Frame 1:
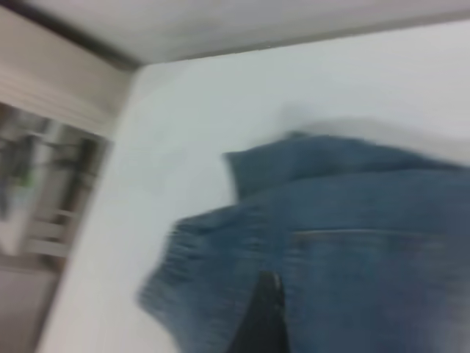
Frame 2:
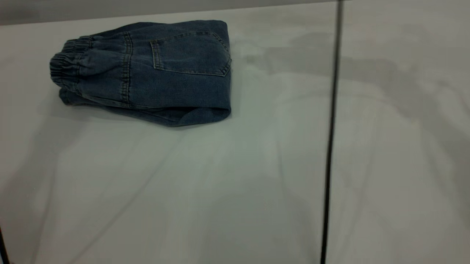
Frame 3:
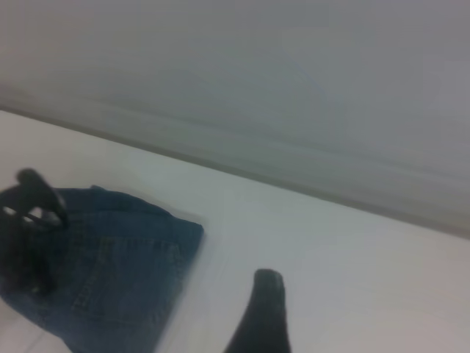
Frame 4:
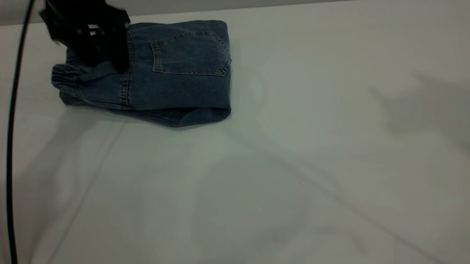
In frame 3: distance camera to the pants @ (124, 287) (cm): 62.5
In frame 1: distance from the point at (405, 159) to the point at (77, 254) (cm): 56.8
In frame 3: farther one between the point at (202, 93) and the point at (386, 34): point at (202, 93)
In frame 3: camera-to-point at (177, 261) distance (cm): 65.8
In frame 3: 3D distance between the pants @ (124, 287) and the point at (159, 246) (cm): 7.6
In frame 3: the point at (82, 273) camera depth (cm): 64.3
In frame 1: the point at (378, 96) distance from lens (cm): 38.9
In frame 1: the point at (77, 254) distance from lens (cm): 73.9
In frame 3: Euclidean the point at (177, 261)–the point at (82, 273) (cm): 13.5
